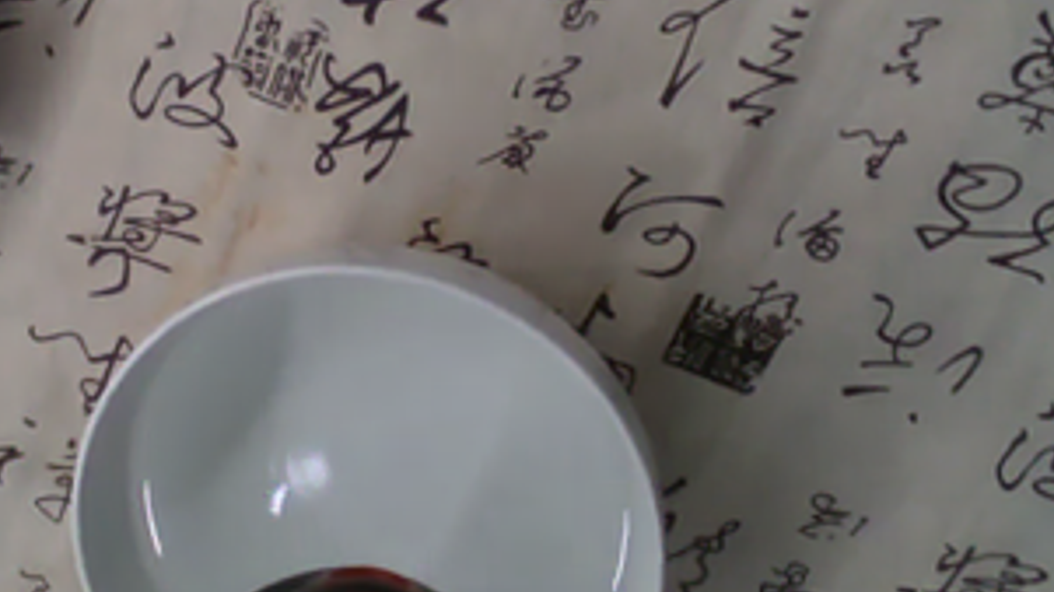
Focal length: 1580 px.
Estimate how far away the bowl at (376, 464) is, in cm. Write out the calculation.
Real span ≈ 17.7 cm
Edges: (74, 477), (648, 468)
Span in the image = sqrt((648 - 74)^2 + (477 - 468)^2) = 574 px
Depth = focal length * real span / span in the image = 1580 * 17.7 / 574 = 48.7 cm
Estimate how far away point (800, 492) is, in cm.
53.1
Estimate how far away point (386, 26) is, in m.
0.507
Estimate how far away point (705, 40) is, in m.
0.489
